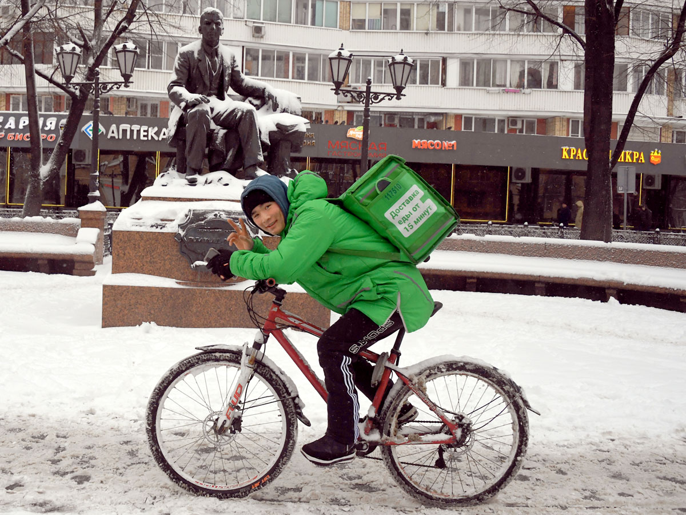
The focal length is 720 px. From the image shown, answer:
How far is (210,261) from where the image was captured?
10.4 feet

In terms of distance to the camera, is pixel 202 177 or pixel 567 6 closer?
pixel 202 177

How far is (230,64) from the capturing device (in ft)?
28.3

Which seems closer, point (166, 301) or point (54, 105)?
point (166, 301)

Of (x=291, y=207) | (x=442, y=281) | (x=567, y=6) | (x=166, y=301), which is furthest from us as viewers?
(x=567, y=6)

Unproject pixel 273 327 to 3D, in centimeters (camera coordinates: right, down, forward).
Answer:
(-34, 34, 353)

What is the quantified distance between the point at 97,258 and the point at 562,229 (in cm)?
1226

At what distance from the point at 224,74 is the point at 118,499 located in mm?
6062

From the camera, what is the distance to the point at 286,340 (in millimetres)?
3549

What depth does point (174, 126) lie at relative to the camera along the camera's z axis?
8.27 metres

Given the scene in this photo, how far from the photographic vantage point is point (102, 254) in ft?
50.2

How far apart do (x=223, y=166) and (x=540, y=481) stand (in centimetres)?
564

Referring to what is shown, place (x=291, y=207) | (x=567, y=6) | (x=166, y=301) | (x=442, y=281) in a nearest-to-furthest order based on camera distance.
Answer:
(x=291, y=207) → (x=166, y=301) → (x=442, y=281) → (x=567, y=6)

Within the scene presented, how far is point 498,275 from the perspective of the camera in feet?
41.4

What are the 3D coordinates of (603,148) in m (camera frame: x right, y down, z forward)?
(5.41, -2.26, 15.05)

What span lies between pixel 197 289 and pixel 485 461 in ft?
14.5

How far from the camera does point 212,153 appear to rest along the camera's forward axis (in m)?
8.48

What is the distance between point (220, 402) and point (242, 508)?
1.86ft

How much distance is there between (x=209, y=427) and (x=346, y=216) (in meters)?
1.24

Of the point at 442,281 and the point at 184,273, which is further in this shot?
the point at 442,281

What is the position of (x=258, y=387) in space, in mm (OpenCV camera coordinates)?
(-410, 633, 3527)

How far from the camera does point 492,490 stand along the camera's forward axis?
138 inches

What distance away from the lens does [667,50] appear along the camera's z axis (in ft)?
56.4
